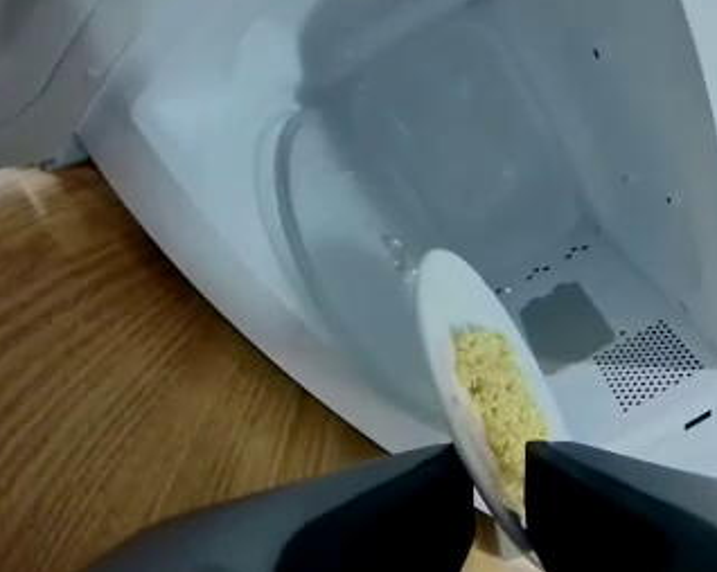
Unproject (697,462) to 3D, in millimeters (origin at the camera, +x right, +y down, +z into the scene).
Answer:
(206, 123, 132)

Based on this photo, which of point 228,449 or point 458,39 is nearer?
point 228,449

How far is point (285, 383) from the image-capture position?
0.601 ft

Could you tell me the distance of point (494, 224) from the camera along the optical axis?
1.171ft

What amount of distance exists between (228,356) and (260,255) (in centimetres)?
5.5

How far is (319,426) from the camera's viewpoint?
18.4 centimetres

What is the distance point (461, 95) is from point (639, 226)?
0.694 feet

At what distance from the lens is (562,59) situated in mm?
201

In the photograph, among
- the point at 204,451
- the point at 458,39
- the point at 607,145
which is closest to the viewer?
the point at 204,451

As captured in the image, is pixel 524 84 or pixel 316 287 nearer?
pixel 316 287

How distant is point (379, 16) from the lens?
231 mm

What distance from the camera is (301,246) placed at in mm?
149

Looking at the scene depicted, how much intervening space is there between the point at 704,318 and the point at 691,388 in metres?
0.049

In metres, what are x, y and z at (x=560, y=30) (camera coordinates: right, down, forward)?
(0.126, -0.186, 0.177)

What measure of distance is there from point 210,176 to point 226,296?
0.152 ft

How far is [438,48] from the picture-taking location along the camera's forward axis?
27.8cm

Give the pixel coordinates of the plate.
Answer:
(445,298)

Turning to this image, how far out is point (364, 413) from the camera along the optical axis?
169 mm
